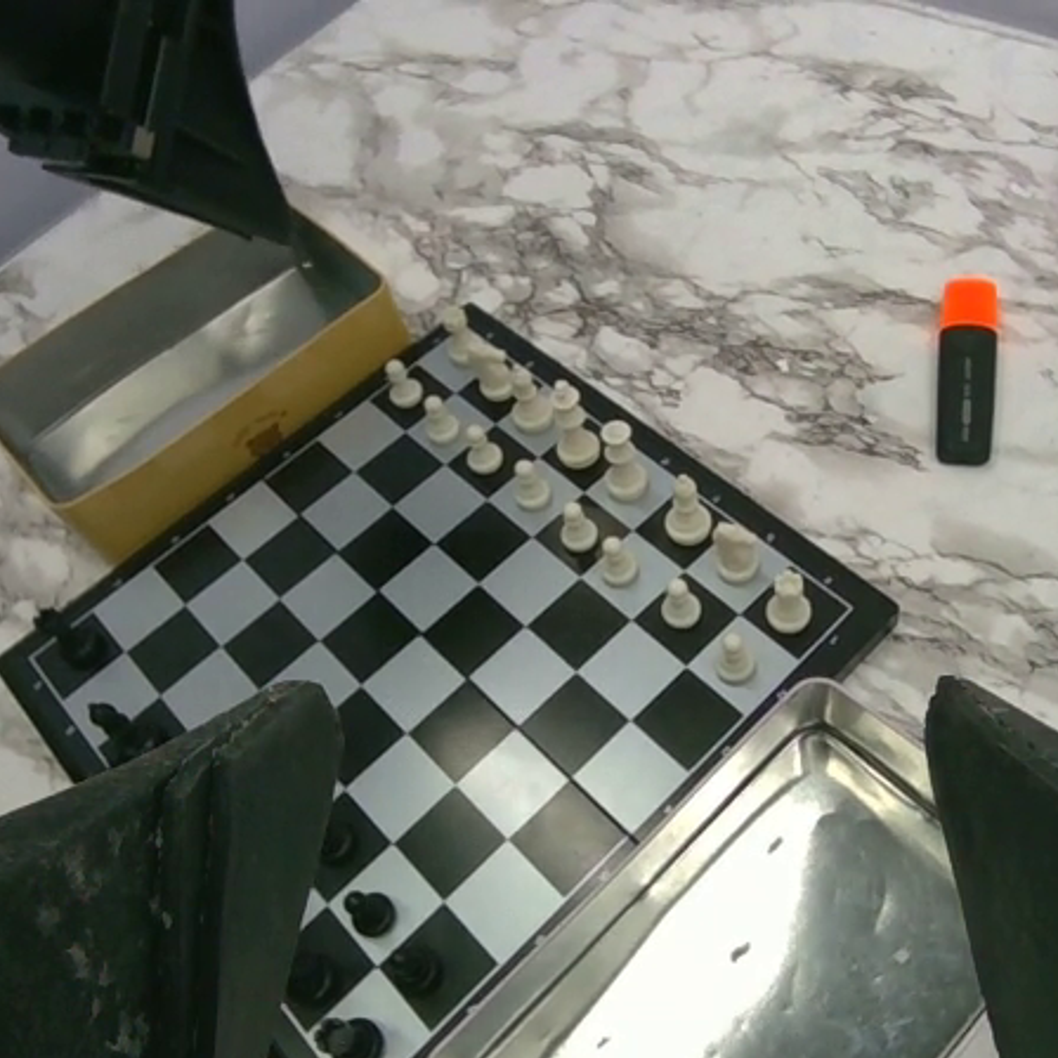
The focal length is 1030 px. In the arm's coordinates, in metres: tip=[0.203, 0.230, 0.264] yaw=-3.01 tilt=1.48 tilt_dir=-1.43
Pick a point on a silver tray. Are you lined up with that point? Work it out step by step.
Silver tray: at (742, 997)
Spot straight below the gripper: (728, 1031)
Offset right in the image ≈ 0.004 m
Offset up in the image ≈ 0.011 m
Image right, in the arm's axes = (cos(yaw), sin(yaw)) = (cos(-3.01), sin(-3.01)) = (-0.991, -0.131)
Image up, in the arm's axes = (-sin(yaw), cos(yaw)) = (0.131, -0.991)
Move = offset right * image right + offset up * image up = 0.004 * (-0.991, -0.131) + 0.011 * (0.131, -0.991) = (-0.003, -0.011) m
New position = tip + move = (0.203, 0.230) + (-0.003, -0.011) = (0.200, 0.219) m
Length of the move = sqrt((-0.003)^2 + (-0.011)^2) = 0.011 m
Lined up (within 0.02 m)? 0.011 < 0.02, so yes
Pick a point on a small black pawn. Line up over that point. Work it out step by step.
Small black pawn: at (367, 908)
Spot straight below the gripper: (728, 1031)
Offset right in the image ≈ -0.125 m
Offset up in the image ≈ 0.039 m
Image right, in the arm's axes = (cos(yaw), sin(yaw)) = (cos(-3.01), sin(-3.01)) = (-0.991, -0.131)
Image up, in the arm's axes = (-sin(yaw), cos(yaw)) = (0.131, -0.991)
Move = offset right * image right + offset up * image up = -0.125 * (-0.991, -0.131) + 0.039 * (0.131, -0.991) = (0.129, -0.022) m
New position = tip + move = (0.203, 0.230) + (0.129, -0.022) = (0.332, 0.208) m
Length of the move = sqrt(0.129^2 + (-0.022)^2) = 0.131 m
Already lined up (within 0.02 m)? 0.131 >= 0.02, so no
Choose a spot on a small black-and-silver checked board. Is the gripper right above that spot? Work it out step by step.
Small black-and-silver checked board: at (360, 577)
Spot straight below the gripper: (728, 1031)
Offset right in the image ≈ -0.154 m
Offset up in the image ≈ 0.186 m
Image right, in the arm's axes = (cos(yaw), sin(yaw)) = (cos(-3.01), sin(-3.01)) = (-0.991, -0.131)
Image up, in the arm's axes = (-sin(yaw), cos(yaw)) = (0.131, -0.991)
Move = offset right * image right + offset up * image up = -0.154 * (-0.991, -0.131) + 0.186 * (0.131, -0.991) = (0.177, -0.164) m
New position = tip + move = (0.203, 0.230) + (0.177, -0.164) = (0.380, 0.066) m
Length of the move = sqrt(0.177^2 + (-0.164)^2) = 0.241 m
Lined up (within 0.02 m)? 0.241 >= 0.02, so no
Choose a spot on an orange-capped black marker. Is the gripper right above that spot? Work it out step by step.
Orange-capped black marker: at (967, 353)
Spot straight below the gripper: (728, 1031)
Offset right in the image ≈ 0.125 m
Offset up in the image ≈ 0.288 m
Image right, in the arm's axes = (cos(yaw), sin(yaw)) = (cos(-3.01), sin(-3.01)) = (-0.991, -0.131)
Image up, in the arm's axes = (-sin(yaw), cos(yaw)) = (0.131, -0.991)
Move = offset right * image right + offset up * image up = 0.125 * (-0.991, -0.131) + 0.288 * (0.131, -0.991) = (-0.086, -0.302) m
New position = tip + move = (0.203, 0.230) + (-0.086, -0.302) = (0.117, -0.072) m
Length of the move = sqrt((-0.086)^2 + (-0.302)^2) = 0.314 m
Lined up (within 0.02 m)? 0.314 >= 0.02, so no
